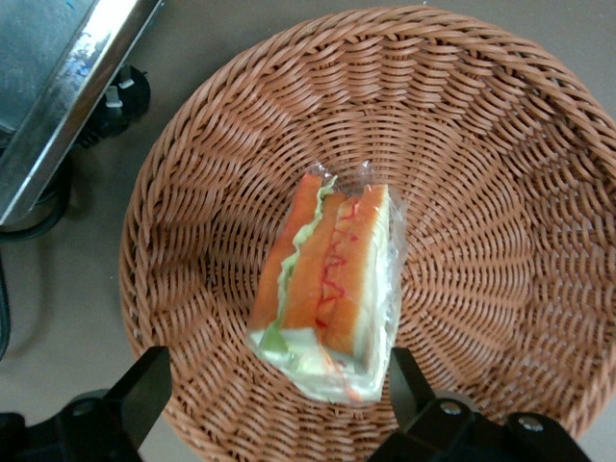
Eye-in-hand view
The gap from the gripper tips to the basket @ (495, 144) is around 181 mm.
